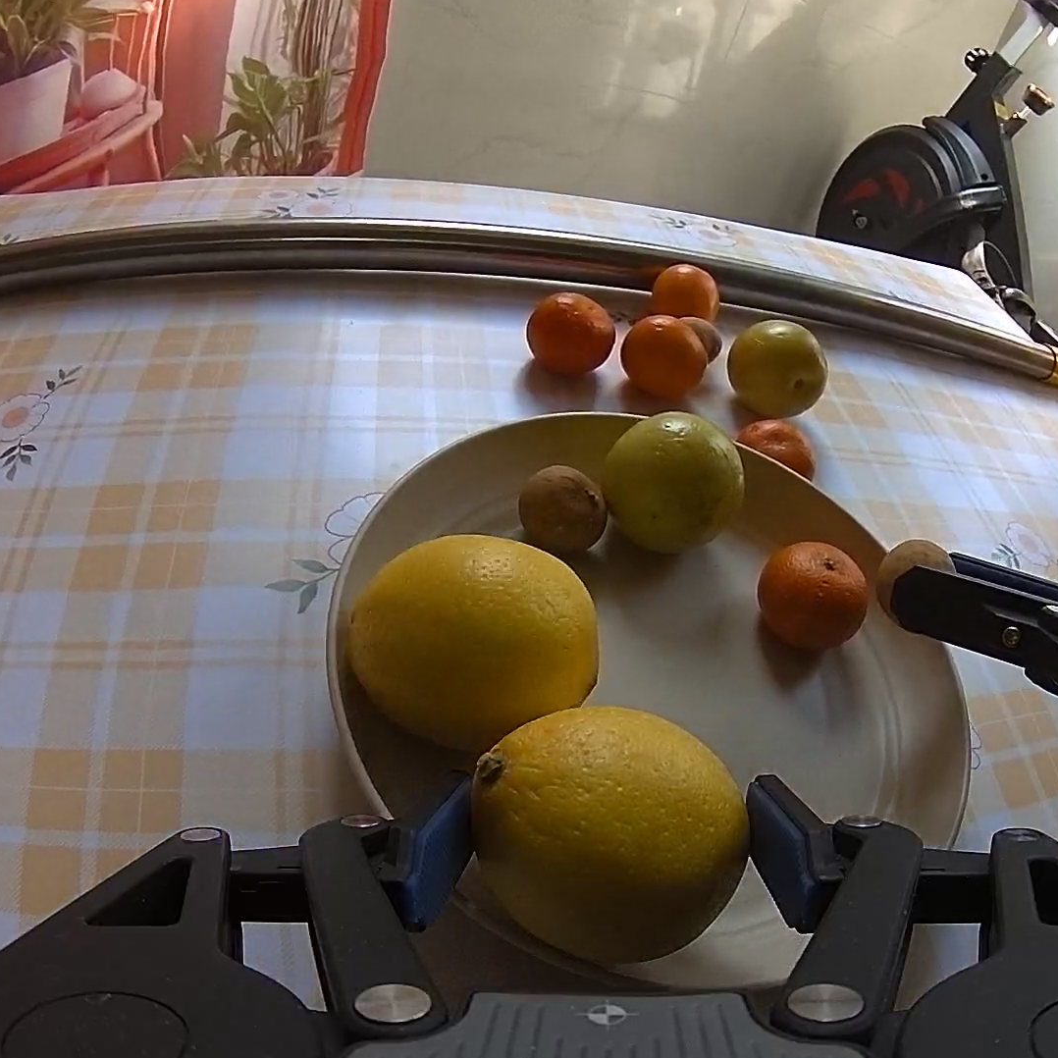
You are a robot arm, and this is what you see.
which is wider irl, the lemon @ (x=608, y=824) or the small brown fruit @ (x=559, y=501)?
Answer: lemon
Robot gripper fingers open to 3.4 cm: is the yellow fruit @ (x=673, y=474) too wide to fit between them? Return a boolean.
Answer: True
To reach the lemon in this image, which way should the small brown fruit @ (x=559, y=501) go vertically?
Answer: down
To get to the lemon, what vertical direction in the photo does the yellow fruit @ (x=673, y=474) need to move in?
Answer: down
